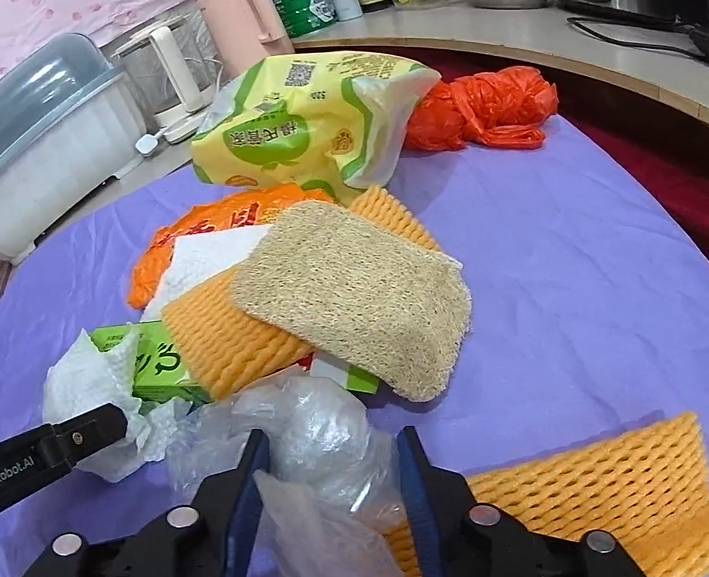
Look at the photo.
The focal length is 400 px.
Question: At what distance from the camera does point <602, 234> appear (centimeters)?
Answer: 19.6 centimeters

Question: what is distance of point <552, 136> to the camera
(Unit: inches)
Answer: 10.9 inches

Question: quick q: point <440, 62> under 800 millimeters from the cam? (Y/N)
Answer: Y

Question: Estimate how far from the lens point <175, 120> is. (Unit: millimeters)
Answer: 626 millimeters

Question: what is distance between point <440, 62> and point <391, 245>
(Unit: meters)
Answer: 0.468 meters

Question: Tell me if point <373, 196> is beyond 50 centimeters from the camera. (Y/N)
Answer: N

